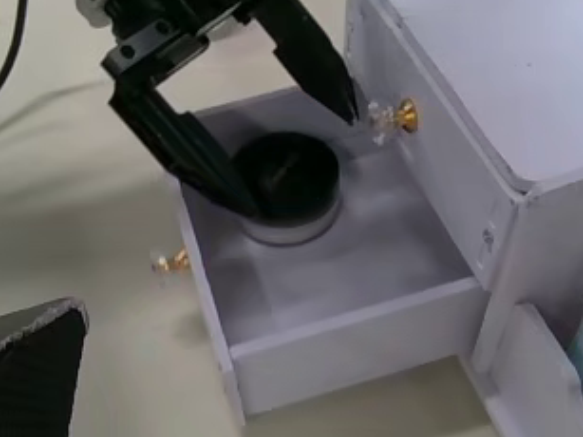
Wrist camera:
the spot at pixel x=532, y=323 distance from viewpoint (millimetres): 265
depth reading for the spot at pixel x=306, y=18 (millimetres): 337
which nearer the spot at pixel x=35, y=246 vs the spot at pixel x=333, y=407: spot at pixel x=333, y=407
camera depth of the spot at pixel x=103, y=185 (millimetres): 408
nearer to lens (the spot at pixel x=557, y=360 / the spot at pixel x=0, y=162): spot at pixel x=557, y=360
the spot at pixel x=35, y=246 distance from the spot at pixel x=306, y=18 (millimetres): 179
